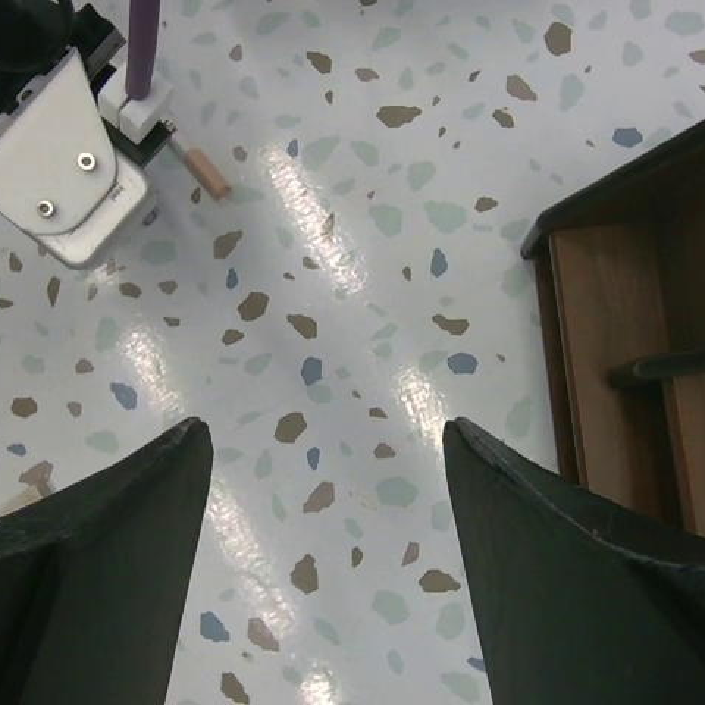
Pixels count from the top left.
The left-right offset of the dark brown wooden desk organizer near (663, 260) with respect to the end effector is 150 millimeters right.
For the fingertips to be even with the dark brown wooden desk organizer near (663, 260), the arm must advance 117 millimeters.
